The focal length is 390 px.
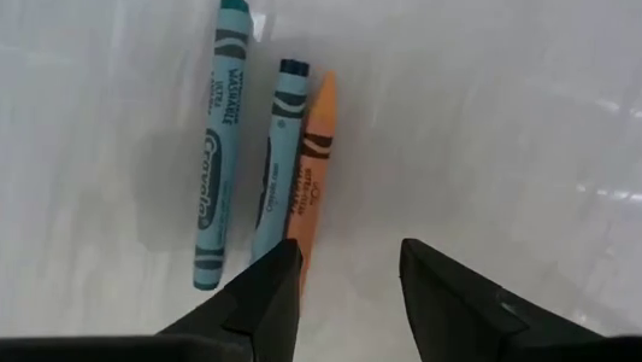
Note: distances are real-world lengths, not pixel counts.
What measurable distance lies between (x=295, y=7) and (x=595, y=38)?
90mm

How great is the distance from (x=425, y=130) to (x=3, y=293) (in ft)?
0.503

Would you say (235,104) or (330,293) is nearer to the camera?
(235,104)

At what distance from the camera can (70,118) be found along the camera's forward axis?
0.119 meters

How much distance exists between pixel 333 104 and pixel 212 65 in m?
0.036

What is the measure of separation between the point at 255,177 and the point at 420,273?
0.060m

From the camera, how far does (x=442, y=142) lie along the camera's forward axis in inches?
4.90

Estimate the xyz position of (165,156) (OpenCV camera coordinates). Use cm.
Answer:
(-4.9, -0.8, 12.2)

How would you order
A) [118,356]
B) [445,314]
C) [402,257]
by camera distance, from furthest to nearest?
1. [402,257]
2. [445,314]
3. [118,356]

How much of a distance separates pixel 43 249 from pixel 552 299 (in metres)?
0.177

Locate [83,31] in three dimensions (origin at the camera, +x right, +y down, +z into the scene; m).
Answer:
(-0.070, -0.044, 0.114)

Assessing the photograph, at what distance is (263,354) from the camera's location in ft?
0.209

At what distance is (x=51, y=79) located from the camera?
0.116 metres

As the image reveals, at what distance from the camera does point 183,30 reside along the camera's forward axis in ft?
0.375

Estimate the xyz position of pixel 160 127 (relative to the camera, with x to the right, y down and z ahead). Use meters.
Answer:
(-0.050, -0.017, 0.120)

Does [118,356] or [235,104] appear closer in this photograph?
[118,356]

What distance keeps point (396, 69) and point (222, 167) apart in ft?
0.197

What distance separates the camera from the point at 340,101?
121mm

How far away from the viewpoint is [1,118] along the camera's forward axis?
11.8 centimetres

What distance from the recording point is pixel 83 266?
0.425ft

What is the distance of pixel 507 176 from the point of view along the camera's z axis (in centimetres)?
12.8

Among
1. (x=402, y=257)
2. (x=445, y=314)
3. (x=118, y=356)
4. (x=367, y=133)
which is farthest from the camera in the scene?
(x=367, y=133)

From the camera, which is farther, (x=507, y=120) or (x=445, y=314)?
(x=507, y=120)
